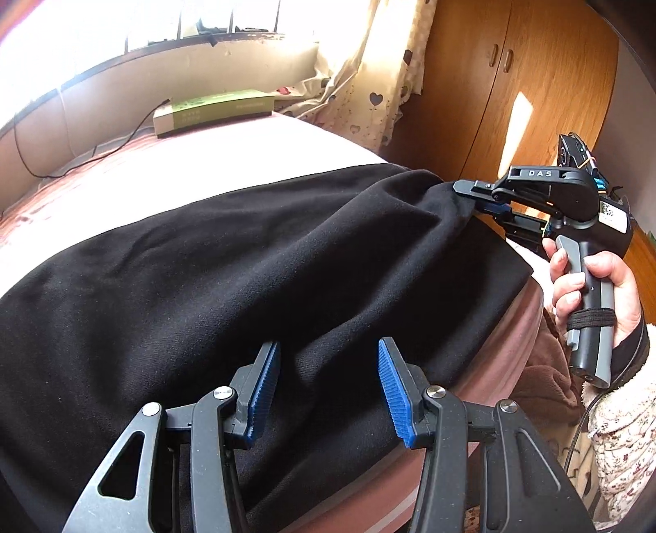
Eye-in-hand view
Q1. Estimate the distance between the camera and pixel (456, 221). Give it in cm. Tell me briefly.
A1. Depth: 18.6 centimeters.

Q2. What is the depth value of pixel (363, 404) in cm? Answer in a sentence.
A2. The depth is 11.1 centimeters.

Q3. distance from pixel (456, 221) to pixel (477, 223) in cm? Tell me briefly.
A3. Around 5.8 centimeters.

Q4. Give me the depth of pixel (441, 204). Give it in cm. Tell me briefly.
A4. About 20.7 centimeters from the camera.

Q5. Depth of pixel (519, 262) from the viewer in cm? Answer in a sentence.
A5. Its depth is about 19.5 centimeters.

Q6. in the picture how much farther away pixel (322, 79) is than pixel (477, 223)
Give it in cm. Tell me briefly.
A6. Roughly 33.8 centimeters.

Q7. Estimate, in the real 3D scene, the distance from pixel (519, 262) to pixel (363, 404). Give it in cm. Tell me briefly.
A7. Straight line: 20.5 centimeters.

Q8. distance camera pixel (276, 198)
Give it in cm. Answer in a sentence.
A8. I'd estimate 20.0 centimeters.

